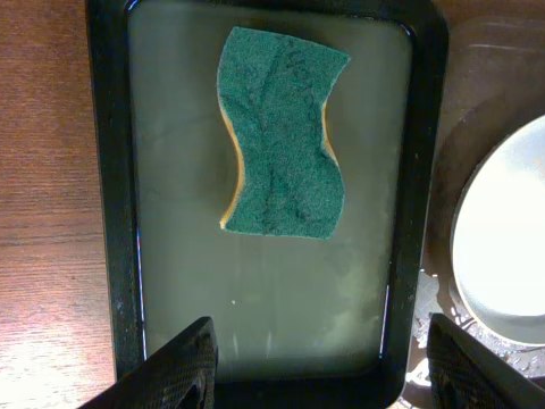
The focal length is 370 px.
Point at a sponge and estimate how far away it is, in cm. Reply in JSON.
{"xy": [279, 69], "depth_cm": 20.4}
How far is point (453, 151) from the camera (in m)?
0.266
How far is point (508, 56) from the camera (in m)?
0.257
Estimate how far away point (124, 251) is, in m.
0.220
